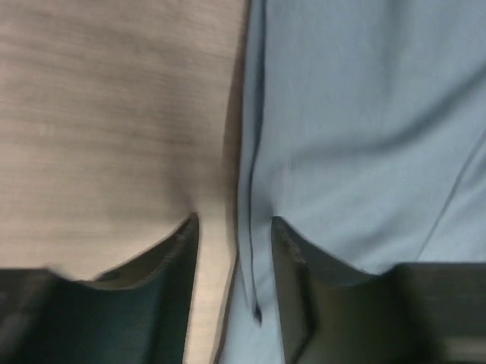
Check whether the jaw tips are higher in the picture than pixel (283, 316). yes
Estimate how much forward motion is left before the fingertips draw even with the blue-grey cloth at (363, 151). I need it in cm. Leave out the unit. 4.0
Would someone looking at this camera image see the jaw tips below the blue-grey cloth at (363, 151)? yes
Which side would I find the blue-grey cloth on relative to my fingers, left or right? right
